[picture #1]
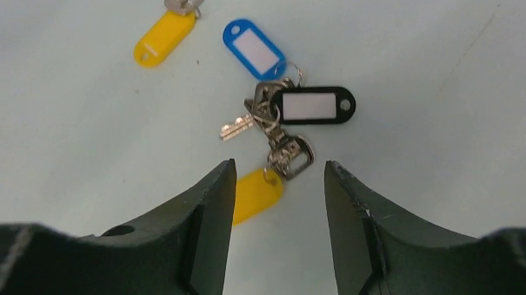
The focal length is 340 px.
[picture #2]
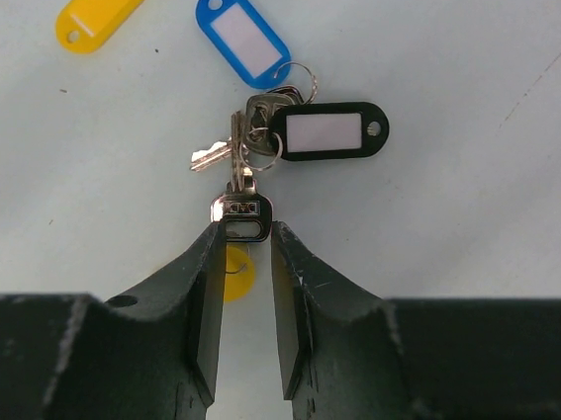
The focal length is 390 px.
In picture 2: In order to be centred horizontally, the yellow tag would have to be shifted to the right.
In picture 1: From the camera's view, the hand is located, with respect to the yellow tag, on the right.
